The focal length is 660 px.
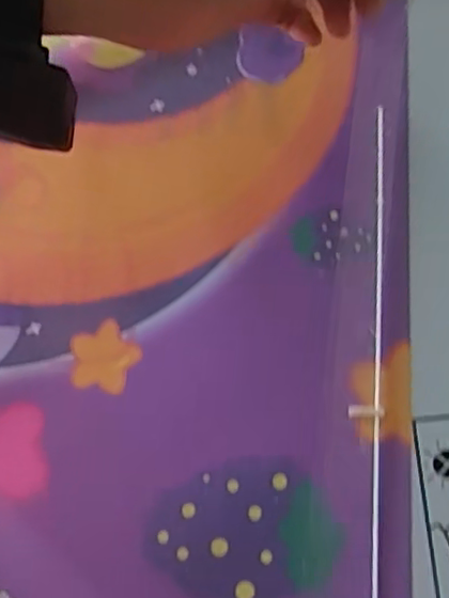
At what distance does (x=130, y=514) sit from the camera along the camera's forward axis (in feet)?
1.041

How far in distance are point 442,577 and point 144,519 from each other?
14.3cm

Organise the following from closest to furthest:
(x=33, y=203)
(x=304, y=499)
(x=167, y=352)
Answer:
(x=304, y=499) < (x=167, y=352) < (x=33, y=203)

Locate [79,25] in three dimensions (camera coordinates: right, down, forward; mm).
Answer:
(-59, -112, 292)

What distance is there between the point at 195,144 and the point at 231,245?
0.066m

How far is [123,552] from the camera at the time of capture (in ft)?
1.021

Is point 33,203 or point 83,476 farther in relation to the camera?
point 33,203

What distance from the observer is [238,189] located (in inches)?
14.69

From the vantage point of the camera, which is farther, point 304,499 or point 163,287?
point 163,287

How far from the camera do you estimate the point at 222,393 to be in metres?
0.333

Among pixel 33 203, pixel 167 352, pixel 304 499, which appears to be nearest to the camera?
pixel 304 499

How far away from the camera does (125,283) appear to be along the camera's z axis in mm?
364

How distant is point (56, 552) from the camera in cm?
31.5

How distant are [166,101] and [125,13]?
11.6 cm

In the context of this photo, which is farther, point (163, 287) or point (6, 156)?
point (6, 156)

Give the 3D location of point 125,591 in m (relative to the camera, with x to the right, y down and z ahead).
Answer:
(-0.047, 0.138, 0.305)

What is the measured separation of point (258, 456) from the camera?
321 millimetres

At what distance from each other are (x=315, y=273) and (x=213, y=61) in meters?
0.148

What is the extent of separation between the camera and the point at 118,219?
0.377 metres

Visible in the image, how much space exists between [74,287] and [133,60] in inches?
5.63

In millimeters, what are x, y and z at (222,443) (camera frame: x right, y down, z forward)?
(-1, 72, 325)

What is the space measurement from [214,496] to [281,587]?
0.176 feet

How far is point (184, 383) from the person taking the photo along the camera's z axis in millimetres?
337
